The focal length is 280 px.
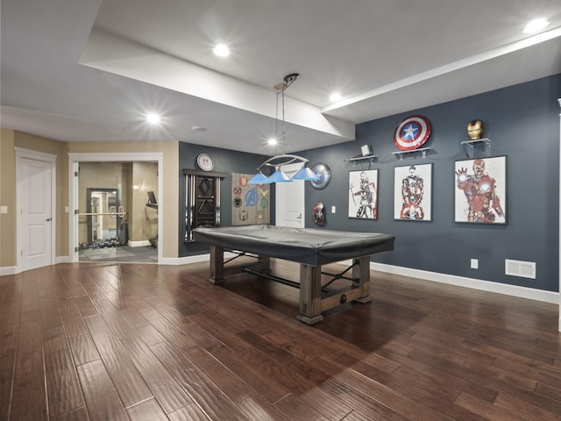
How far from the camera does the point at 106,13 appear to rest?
2.32 metres

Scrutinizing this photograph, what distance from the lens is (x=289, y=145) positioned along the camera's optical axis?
5883mm

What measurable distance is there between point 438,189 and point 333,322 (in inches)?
109

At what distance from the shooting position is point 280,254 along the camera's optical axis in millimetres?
2789

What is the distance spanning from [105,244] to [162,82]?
577 cm

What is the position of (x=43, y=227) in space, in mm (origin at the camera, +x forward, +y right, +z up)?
(5238, -4504, -325)

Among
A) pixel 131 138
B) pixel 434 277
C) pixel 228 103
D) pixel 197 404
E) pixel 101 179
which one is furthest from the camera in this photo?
pixel 101 179

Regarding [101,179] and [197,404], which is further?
[101,179]

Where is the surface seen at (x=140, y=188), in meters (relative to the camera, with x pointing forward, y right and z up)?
(7.72, -3.92, 0.63)

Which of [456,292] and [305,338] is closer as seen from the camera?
[305,338]

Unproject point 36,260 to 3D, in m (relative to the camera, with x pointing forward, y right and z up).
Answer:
(5.09, -4.50, -0.93)

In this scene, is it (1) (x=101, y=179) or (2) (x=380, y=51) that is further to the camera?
(1) (x=101, y=179)

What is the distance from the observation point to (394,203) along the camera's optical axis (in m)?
4.74

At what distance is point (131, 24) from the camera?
97.7 inches

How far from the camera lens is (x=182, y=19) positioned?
2.40 m

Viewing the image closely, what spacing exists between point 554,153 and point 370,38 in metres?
2.66

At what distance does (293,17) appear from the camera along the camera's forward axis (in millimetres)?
2383

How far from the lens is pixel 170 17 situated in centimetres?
237

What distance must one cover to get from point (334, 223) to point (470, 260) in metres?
2.43

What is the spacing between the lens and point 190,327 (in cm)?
264

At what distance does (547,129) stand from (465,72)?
1275mm

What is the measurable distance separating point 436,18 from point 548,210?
2667 mm

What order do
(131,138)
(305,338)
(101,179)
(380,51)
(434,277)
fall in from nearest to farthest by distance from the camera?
1. (305,338)
2. (380,51)
3. (434,277)
4. (131,138)
5. (101,179)
